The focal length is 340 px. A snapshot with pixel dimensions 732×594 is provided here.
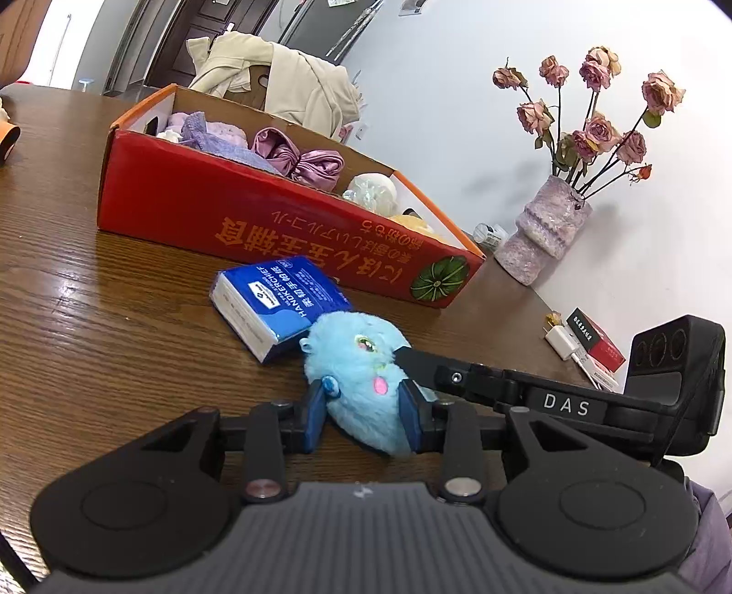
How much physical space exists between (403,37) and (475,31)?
681 mm

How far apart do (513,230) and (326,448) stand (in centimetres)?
80.9

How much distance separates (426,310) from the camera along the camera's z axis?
0.320 metres

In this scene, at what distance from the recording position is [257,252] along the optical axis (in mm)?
220

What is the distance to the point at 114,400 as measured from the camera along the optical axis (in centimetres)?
10.7

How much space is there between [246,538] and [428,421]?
69 millimetres

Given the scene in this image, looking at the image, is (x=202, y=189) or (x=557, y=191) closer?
(x=202, y=189)

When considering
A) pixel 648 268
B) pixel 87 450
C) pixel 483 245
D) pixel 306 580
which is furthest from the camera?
pixel 483 245

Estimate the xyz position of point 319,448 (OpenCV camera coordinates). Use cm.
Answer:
(-2.1, 6.7, 14.8)

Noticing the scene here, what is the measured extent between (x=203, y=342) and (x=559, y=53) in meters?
1.161

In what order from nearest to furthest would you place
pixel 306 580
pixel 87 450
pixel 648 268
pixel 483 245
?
pixel 306 580 → pixel 87 450 → pixel 648 268 → pixel 483 245

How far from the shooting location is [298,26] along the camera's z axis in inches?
77.70

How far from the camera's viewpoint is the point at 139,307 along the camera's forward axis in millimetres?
148

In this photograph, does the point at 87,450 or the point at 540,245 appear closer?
the point at 87,450

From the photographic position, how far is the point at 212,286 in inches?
6.78

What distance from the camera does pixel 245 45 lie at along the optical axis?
2.362ft

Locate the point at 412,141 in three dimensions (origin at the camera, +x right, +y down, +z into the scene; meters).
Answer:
(0.192, -0.659, 1.259)

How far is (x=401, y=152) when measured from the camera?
4.266 ft

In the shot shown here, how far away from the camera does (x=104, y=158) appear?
0.140 meters

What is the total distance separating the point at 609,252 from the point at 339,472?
2.304 ft

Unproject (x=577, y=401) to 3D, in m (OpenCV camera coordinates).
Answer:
(0.077, 0.035, 0.102)

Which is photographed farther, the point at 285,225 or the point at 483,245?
the point at 483,245

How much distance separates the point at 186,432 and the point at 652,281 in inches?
28.88
